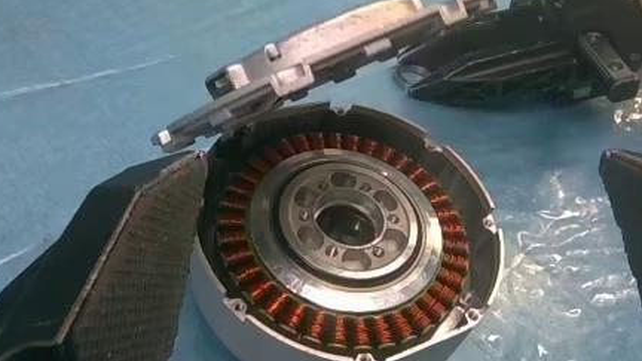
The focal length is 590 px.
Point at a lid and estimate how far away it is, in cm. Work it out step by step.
Pixel: (320, 49)
Endpoints: (305, 29), (328, 81)
Size in the image = √((328 − 305)² + (81 − 29)²) = 57 px
Physical size ≈ 1.3 cm
Depth = focal length × physical size / size in the image = 590 × 1.3 / 57 = 13.5 cm
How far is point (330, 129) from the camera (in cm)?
19.8
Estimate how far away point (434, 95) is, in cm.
27.1
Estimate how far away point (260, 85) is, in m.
0.126
